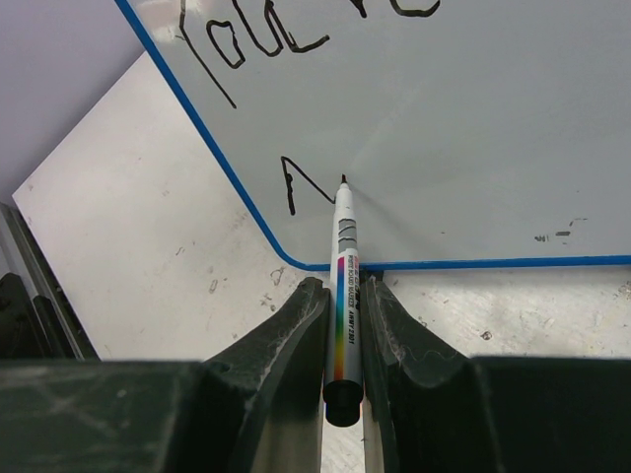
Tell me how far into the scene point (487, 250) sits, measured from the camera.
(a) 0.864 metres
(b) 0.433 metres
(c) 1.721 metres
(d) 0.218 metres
d
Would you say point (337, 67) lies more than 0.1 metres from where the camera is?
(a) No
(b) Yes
b
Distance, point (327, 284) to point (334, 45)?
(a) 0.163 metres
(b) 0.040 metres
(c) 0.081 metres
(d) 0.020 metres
a
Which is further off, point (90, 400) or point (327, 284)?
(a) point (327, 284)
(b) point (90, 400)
a
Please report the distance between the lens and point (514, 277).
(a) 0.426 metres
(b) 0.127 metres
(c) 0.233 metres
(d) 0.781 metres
c
